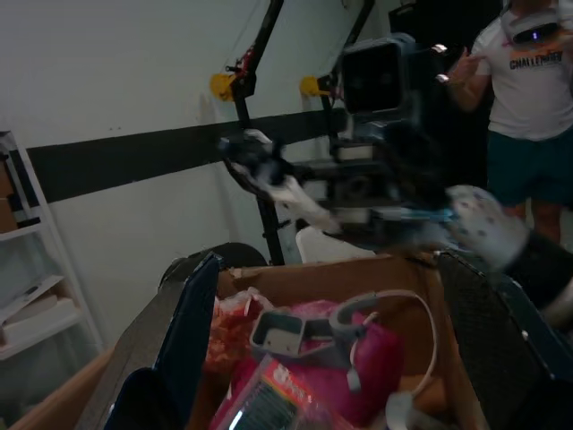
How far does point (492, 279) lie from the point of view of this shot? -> Roughly 0.081 m.
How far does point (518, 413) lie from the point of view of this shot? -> Roughly 0.072 m.
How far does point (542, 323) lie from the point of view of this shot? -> Roughly 0.068 m.
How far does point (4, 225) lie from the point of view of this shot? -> Roughly 1.152 m.
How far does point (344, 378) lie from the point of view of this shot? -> Roughly 0.294 m.
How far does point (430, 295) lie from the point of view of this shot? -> Roughly 0.422 m.
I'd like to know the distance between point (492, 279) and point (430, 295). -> Roughly 0.370 m.
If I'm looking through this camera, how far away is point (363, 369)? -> Roughly 0.299 m.
